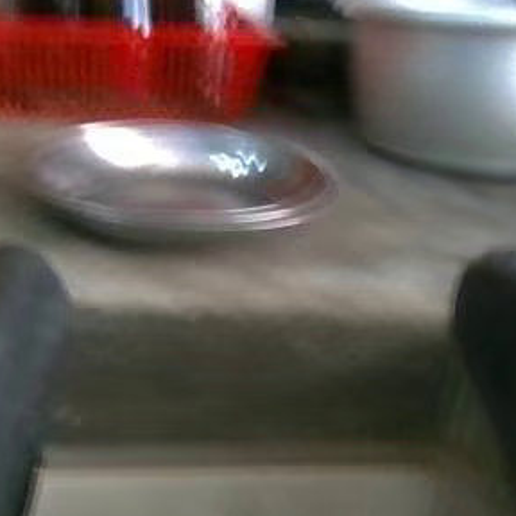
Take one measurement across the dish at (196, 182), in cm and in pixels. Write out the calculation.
True size ≈ 17.3 cm
Endpoints: (33, 182), (334, 182)
Size in the image = 334 - 33 = 301 px
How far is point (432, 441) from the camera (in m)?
0.37
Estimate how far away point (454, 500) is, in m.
0.38
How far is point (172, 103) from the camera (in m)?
0.66
